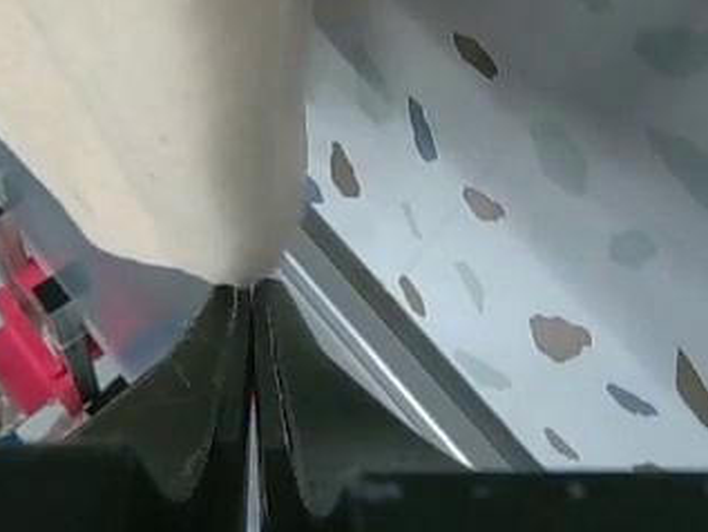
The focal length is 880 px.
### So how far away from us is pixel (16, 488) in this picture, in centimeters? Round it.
3 cm

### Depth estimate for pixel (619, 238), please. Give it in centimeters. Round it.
16 cm

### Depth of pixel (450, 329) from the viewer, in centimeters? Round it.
23 cm

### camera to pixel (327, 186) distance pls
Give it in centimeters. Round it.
24 cm

